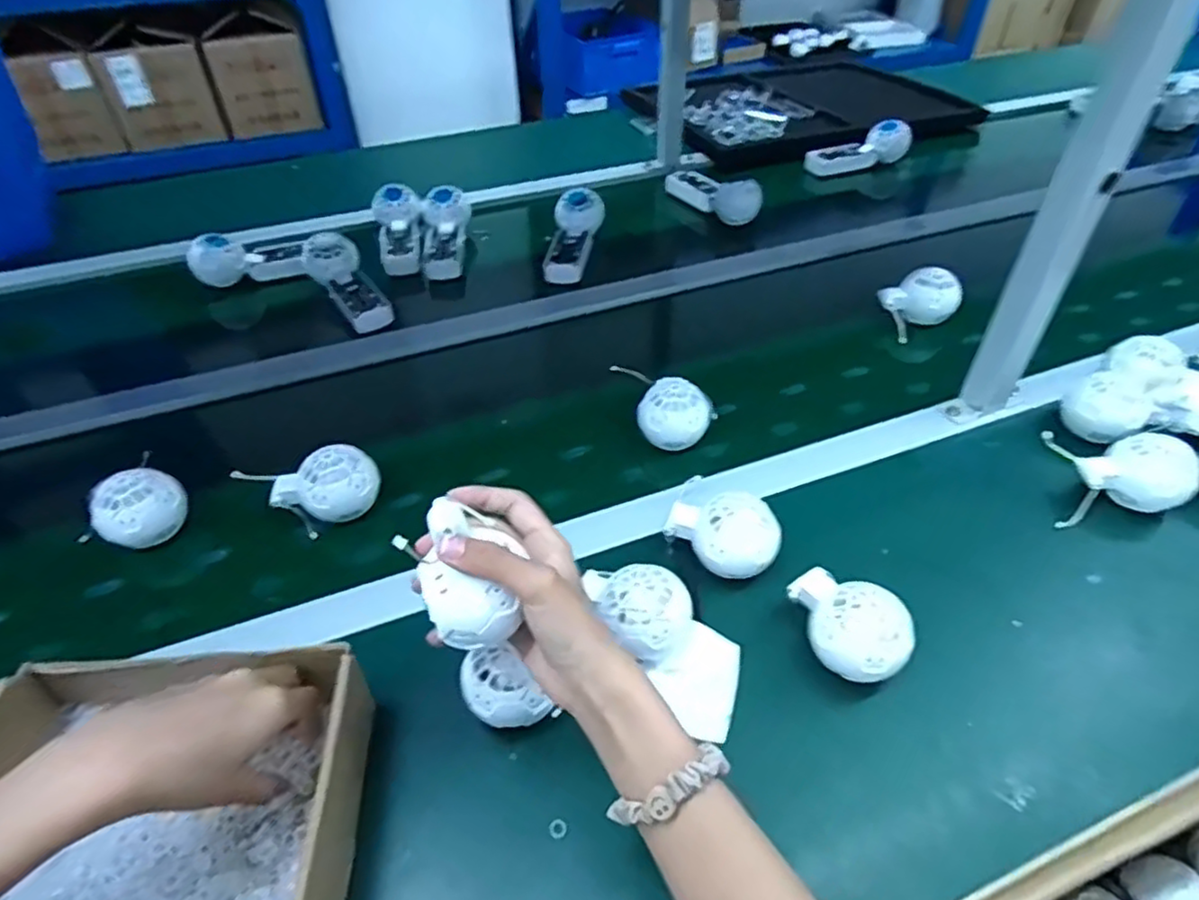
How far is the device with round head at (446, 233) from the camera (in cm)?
90.9
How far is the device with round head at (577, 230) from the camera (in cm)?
90.1
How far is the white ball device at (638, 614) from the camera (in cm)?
47.7
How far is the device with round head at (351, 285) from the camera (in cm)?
85.7
